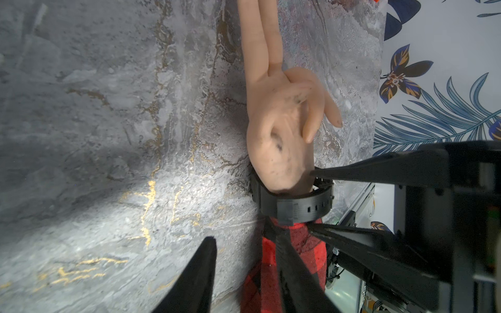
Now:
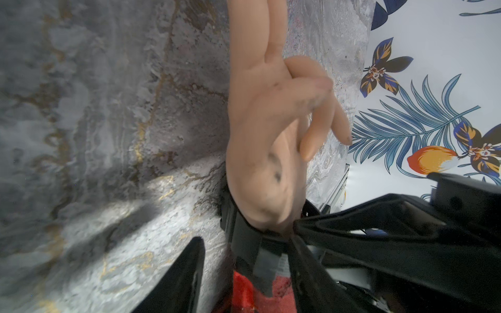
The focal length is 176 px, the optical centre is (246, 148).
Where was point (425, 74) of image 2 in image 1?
[448, 76]
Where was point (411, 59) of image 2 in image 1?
[431, 62]
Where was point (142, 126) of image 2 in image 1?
[196, 125]
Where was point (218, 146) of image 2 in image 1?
[244, 142]
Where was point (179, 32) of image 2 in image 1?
[218, 66]
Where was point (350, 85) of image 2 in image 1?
[365, 92]
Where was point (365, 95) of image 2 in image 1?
[386, 101]
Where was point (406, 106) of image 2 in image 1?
[432, 108]
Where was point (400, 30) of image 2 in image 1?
[415, 37]
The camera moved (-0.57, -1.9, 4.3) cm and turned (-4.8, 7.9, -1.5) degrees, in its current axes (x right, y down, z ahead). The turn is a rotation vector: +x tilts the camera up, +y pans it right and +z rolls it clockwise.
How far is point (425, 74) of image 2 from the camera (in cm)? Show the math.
In image 1: (448, 76)
Lens distortion: small
Without the rotation = (448, 76) rotated by (4.8, -7.9, 1.5) degrees = (406, 74)
Shift in x = 406 - 425 = -19 px
Pixels from centre = 406 - 246 = 160 px
Depth = (focal length · move right - pixels from centre · move ahead) / shift = (176 · (-0.57) - 160 · 4.3) / (-19) = (-100.32 - 688) / (-19) = -788.32 / (-19) = 41.5 cm
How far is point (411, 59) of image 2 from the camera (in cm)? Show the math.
In image 1: (431, 62)
Lens distortion: small, but non-square pixels can throw off triangulation
Depth by eye ≈ 42.0 cm
